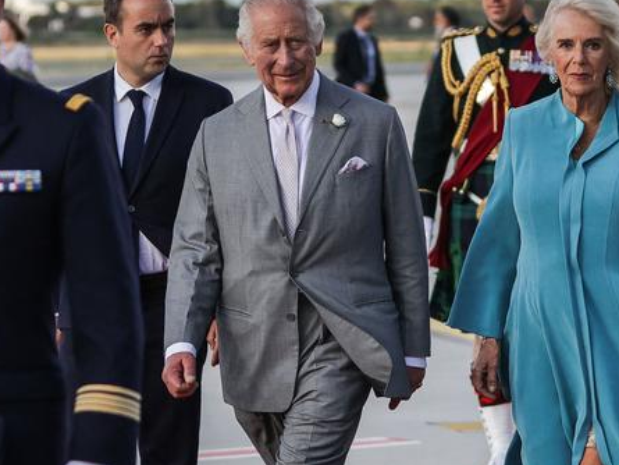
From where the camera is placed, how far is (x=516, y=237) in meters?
11.8

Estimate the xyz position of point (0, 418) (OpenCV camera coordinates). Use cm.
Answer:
(-57, 34, 772)

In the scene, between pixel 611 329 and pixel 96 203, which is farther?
pixel 611 329

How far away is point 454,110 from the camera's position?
53.6 ft

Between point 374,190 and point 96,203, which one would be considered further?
point 374,190

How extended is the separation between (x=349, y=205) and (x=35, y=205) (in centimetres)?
381

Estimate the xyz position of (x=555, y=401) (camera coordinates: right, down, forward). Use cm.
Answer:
(67, 46, 1149)

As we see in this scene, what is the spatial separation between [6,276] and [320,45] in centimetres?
409

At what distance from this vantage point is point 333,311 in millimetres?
11463

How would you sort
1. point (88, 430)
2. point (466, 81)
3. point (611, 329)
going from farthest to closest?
point (466, 81), point (611, 329), point (88, 430)

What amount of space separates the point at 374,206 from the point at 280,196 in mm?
269

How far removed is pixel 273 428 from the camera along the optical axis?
11.8 metres

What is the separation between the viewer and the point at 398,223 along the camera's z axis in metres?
11.8

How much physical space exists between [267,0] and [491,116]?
14.8 ft

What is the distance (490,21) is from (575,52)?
190 inches

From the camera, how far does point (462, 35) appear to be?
1654 centimetres

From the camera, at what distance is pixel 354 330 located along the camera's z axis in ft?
37.6

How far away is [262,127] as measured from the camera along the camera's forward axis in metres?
11.8

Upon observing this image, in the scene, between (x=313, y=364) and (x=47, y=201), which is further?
(x=313, y=364)

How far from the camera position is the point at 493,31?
1641 centimetres

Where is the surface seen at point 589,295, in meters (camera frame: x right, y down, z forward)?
(0.76, 0.17, 11.39)

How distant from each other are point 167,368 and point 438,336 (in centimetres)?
1297

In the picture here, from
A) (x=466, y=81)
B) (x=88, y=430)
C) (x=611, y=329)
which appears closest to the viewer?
(x=88, y=430)
